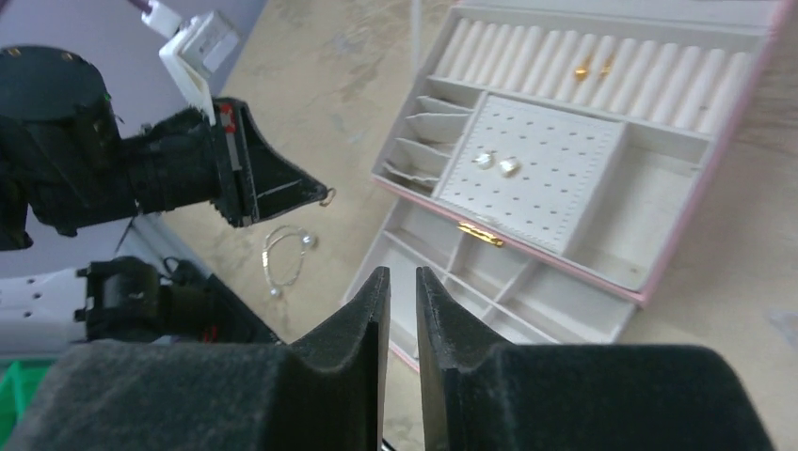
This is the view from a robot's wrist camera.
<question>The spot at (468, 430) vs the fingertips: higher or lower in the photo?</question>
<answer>The spot at (468, 430) is lower in the photo.</answer>
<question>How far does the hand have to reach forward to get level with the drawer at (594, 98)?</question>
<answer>Close to 0.170m.</answer>
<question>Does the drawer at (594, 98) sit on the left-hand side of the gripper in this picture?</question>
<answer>No.</answer>
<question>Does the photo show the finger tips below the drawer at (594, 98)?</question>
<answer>Yes.</answer>
